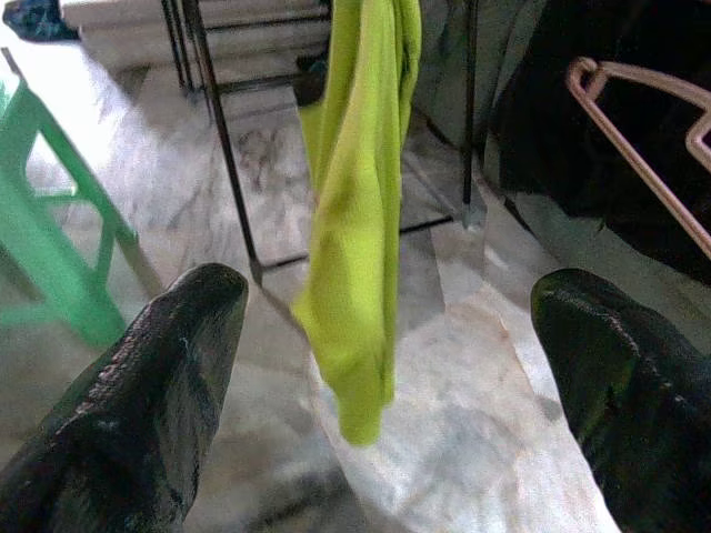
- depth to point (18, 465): 5 centimeters
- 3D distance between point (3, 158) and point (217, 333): 74 centimeters
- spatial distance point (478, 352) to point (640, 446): 85 centimeters
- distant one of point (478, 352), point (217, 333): point (478, 352)
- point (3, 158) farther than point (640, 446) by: 56 centimeters
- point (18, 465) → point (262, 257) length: 97 centimeters
